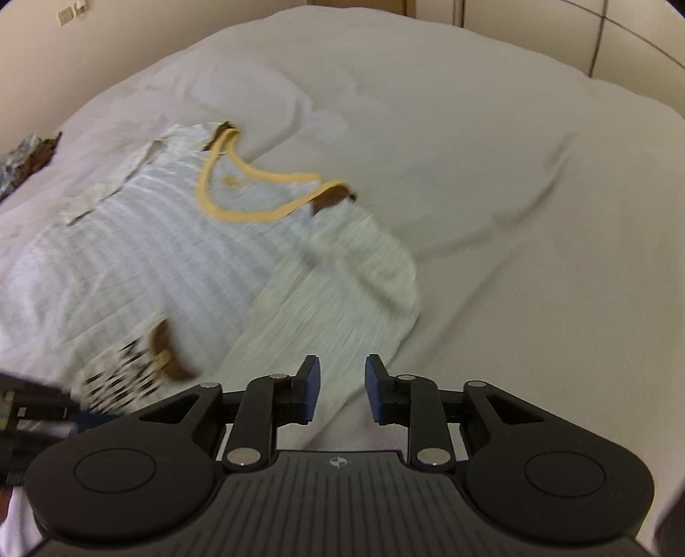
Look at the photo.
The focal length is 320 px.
[request] i need the depth for the folded sleeve at [342, 300]
A rough figure will do. Tell me briefly.
[reply] Roughly 22cm from the viewpoint.
[request] Need depth of the white bedsheet at [471, 171] from the camera. A rough figure will do. Tell me briefly.
[reply] Its depth is about 27cm.
[request] Between the spot at pixel [235, 483] and the spot at pixel [236, 40], which is nearer the lens? Tell me briefly.
[reply] The spot at pixel [235, 483] is closer.
